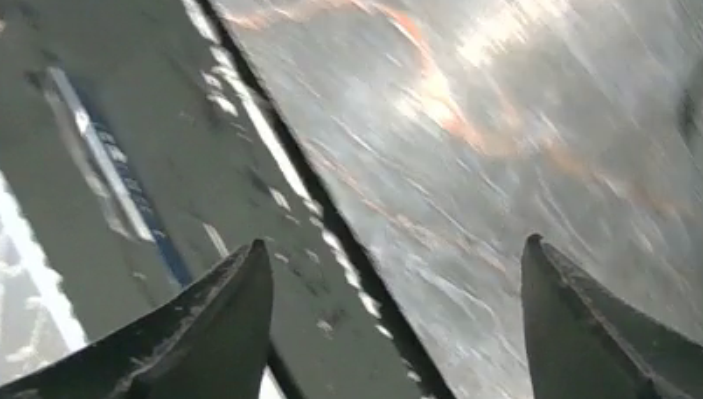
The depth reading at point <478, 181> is eight inches.
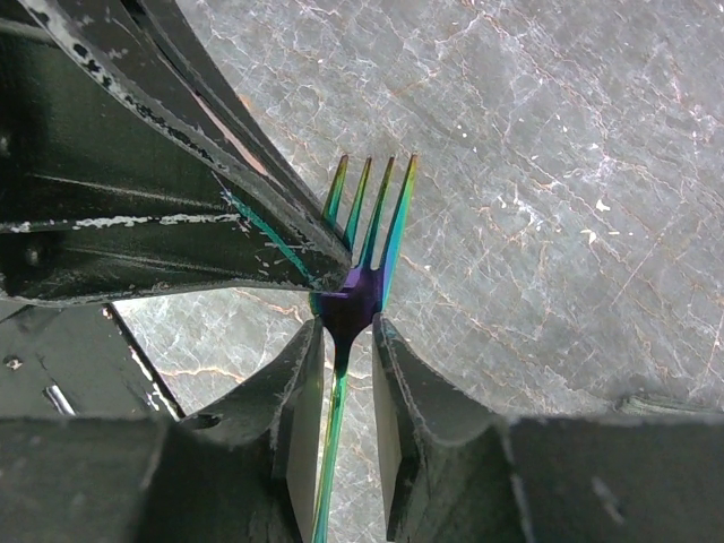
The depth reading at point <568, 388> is fifteen inches.
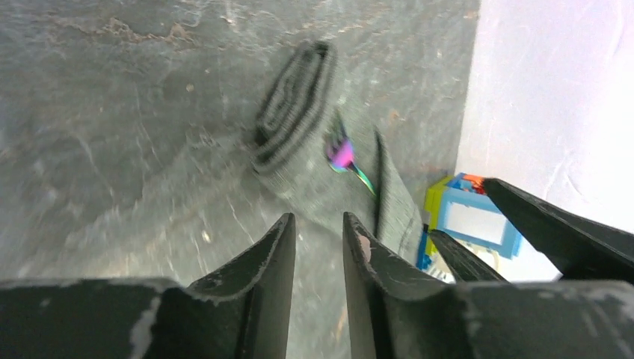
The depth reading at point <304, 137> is seven inches.
